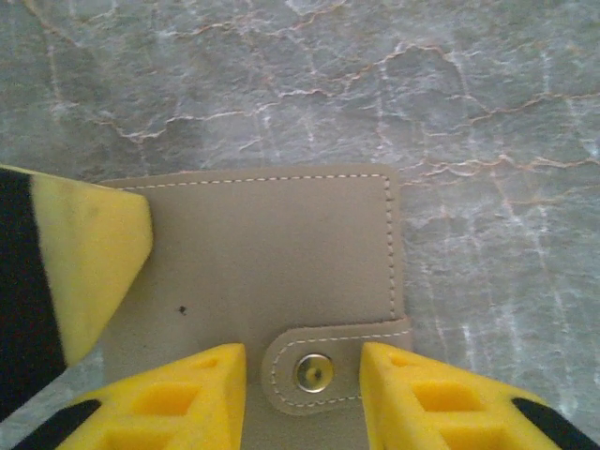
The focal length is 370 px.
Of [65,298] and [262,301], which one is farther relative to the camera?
[262,301]

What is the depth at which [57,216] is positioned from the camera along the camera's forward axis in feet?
0.199

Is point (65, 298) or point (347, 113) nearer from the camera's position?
point (65, 298)

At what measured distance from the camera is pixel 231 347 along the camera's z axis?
86mm

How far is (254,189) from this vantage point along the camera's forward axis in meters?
0.096

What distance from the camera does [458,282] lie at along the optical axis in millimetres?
106

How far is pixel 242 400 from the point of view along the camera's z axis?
0.084 metres

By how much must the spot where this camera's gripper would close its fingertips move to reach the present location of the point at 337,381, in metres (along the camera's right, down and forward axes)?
(0.008, 0.005, -0.001)

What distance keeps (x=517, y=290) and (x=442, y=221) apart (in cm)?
3.0

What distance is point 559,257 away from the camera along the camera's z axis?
0.346 feet

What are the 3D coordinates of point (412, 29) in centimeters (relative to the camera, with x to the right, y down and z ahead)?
(3.2, -5.7, 10.7)

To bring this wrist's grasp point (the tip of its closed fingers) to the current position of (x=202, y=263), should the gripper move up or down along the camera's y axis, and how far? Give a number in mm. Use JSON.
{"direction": "up", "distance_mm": 24}

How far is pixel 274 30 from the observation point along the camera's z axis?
0.356 ft

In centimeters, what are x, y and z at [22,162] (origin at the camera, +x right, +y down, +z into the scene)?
(-8.6, -1.8, 11.1)

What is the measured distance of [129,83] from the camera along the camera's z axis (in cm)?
11.0

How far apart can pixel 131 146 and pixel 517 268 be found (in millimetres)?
120

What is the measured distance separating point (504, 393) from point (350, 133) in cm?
7.4

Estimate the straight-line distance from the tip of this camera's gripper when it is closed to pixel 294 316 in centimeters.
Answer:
1.1

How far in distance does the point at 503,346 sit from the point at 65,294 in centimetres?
11.1

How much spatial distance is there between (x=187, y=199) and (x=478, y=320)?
0.089 m

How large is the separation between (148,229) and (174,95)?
0.140ft

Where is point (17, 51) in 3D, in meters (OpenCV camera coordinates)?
(-0.087, -0.052, 0.111)

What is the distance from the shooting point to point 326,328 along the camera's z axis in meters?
0.092

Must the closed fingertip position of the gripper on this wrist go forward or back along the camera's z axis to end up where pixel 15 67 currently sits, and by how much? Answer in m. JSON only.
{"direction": "forward", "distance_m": 0.018}
